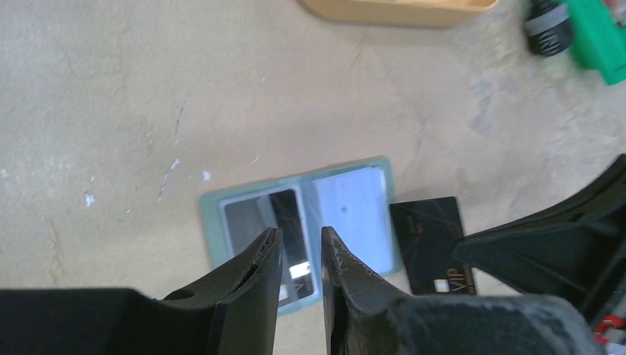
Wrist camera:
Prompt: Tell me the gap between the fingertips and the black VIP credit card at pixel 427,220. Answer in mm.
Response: 139 mm

